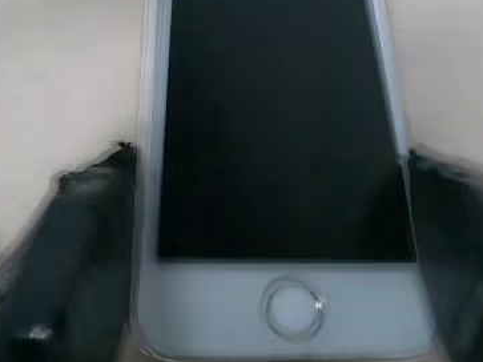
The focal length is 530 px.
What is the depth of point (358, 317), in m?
0.089
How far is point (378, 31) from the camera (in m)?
0.123
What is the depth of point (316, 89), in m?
0.111
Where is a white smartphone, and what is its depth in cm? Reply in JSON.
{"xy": [276, 252], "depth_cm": 9.3}
